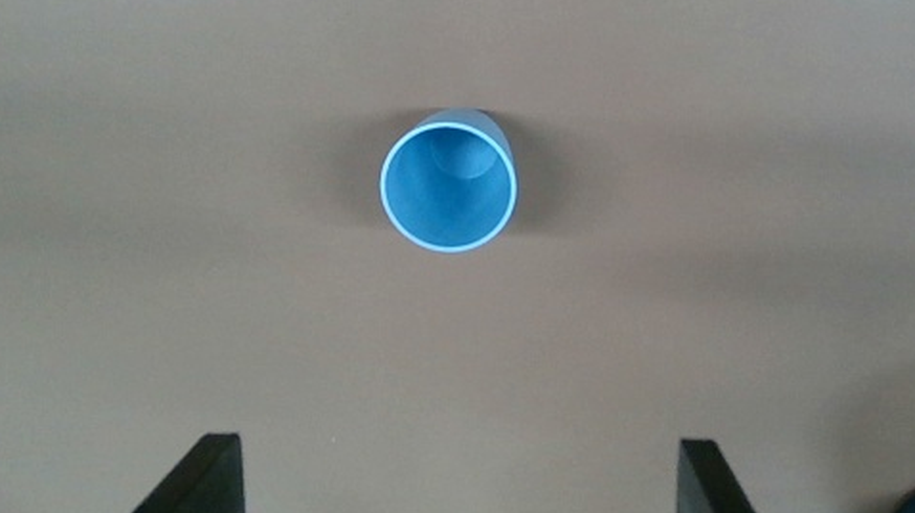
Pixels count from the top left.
- fingertips to the greyer blue cup at <448, 188>: 35.6 cm.
